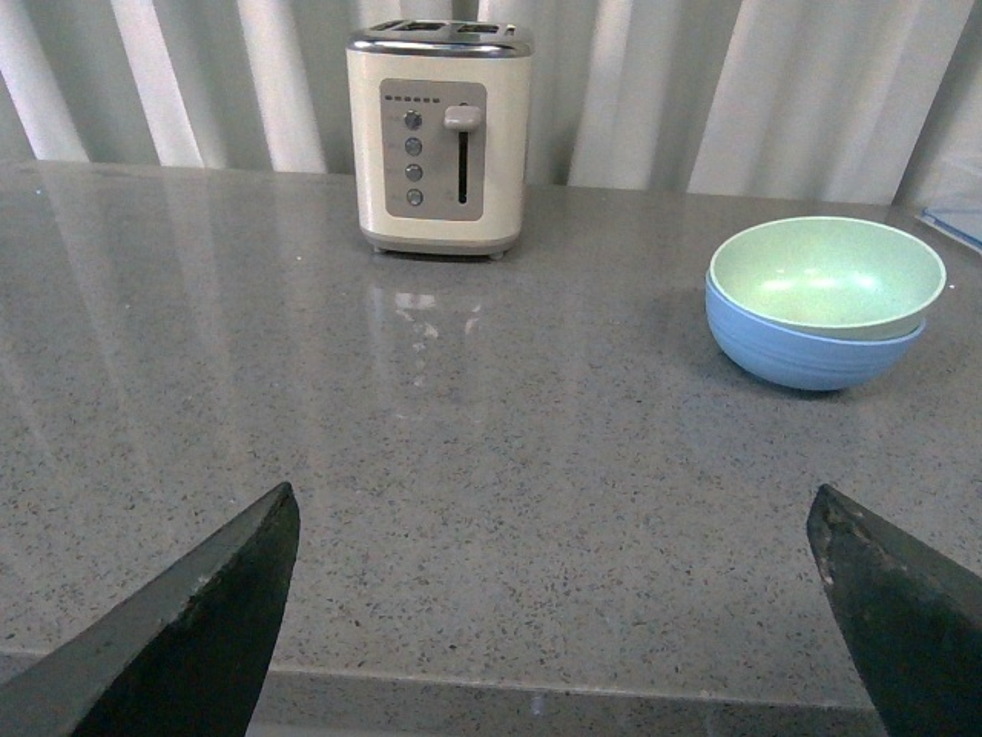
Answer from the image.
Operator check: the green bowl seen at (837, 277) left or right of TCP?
right
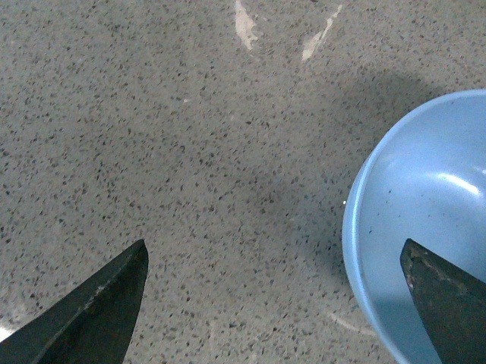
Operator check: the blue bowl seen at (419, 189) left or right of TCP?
right
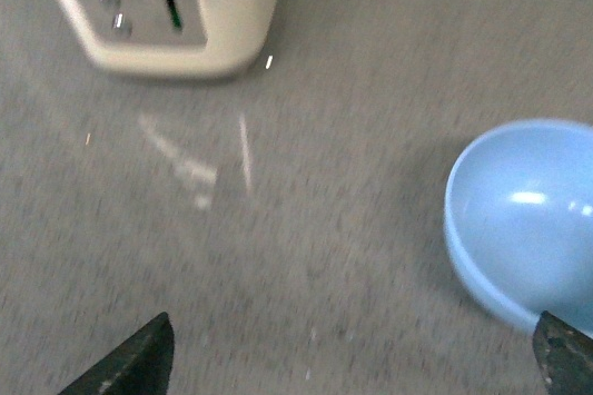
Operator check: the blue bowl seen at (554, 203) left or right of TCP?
right
